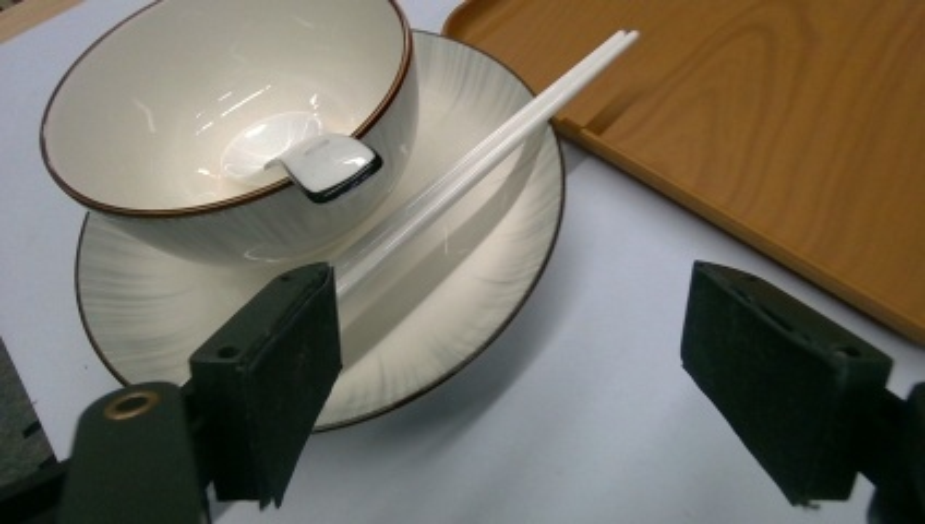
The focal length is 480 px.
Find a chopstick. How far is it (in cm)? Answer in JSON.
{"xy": [358, 263], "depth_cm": 15.4}
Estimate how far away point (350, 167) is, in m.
0.10
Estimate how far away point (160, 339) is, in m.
0.17
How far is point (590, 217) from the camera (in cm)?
19.2
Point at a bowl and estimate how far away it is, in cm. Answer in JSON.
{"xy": [217, 81], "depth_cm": 18.1}
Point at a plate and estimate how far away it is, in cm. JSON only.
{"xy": [433, 308], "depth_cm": 17.2}
